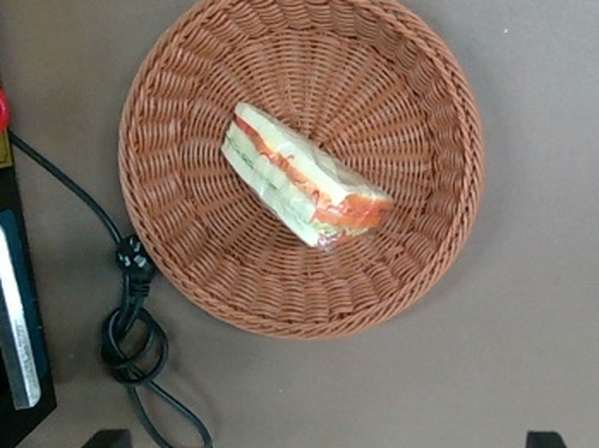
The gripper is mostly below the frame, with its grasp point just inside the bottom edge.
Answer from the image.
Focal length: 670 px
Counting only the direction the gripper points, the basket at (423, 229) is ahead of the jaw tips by 41.2 cm.
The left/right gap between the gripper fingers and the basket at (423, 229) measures 4.8 cm to the right.
